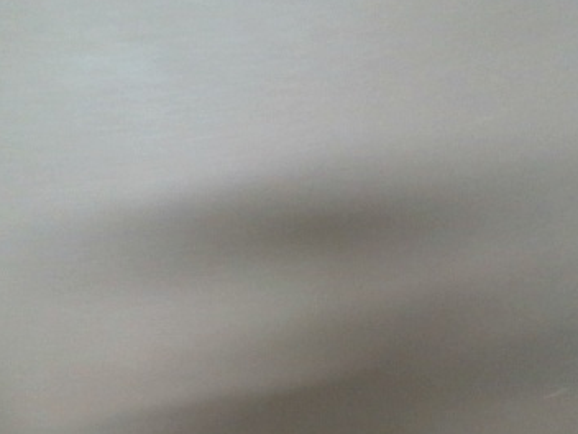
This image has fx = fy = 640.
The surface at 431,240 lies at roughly 23.4 cm from the camera.
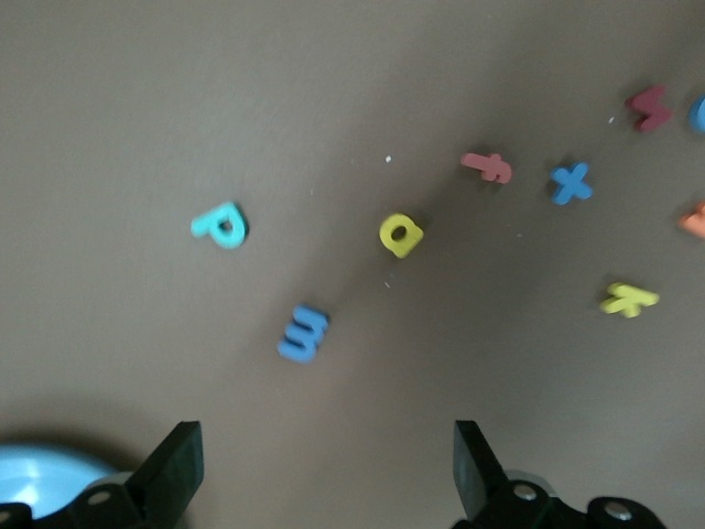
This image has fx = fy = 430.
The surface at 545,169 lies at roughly 28.6 cm from the camera.
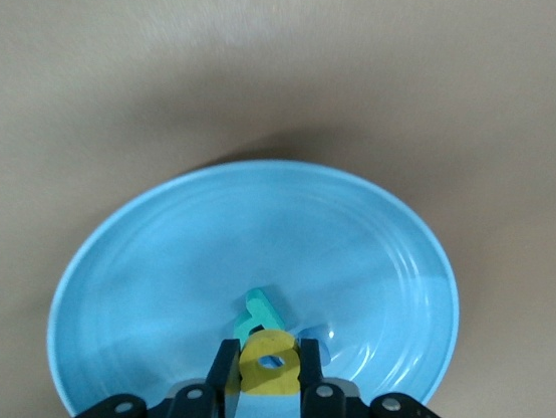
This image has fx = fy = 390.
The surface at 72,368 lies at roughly 18.5 cm from the camera.
